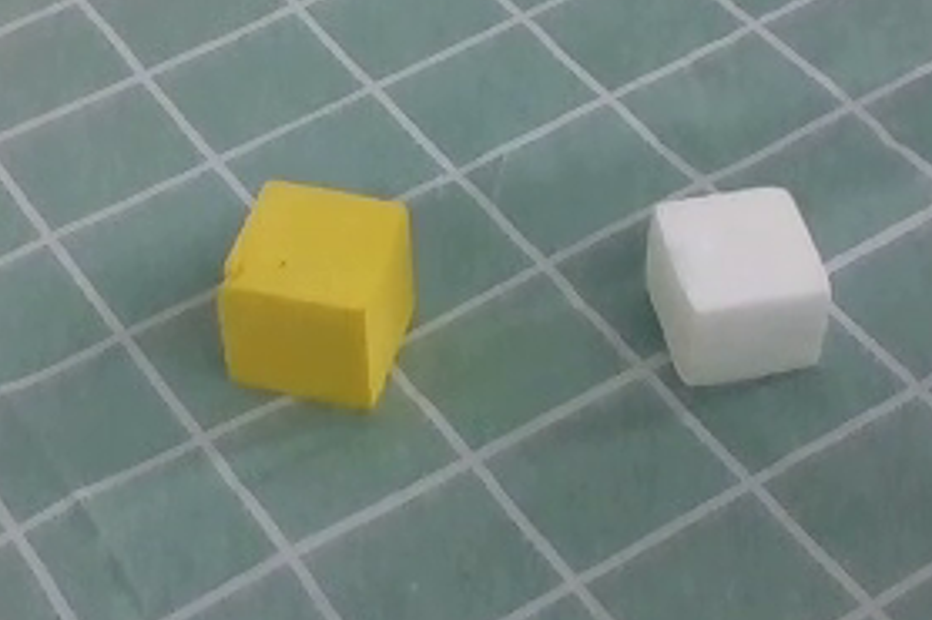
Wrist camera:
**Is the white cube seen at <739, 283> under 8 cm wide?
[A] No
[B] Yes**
B

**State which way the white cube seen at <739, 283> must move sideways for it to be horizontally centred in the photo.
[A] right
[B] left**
B

